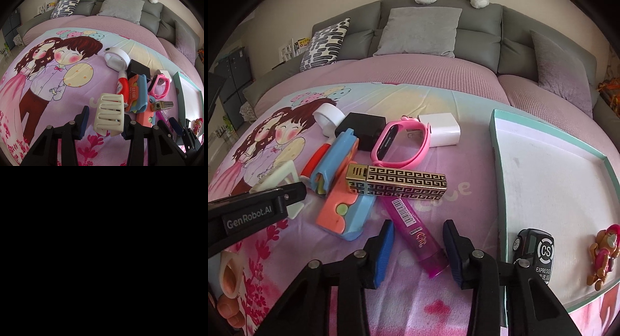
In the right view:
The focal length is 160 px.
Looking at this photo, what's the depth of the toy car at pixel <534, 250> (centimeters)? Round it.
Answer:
8 cm
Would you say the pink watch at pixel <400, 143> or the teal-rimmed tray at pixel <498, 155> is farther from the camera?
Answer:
the pink watch
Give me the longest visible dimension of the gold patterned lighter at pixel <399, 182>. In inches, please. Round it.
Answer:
3 in
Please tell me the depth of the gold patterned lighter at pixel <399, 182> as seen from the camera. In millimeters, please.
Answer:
117 mm
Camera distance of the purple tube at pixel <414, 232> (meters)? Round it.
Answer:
0.11 m
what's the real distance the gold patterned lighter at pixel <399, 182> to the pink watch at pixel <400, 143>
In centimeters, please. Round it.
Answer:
8 cm
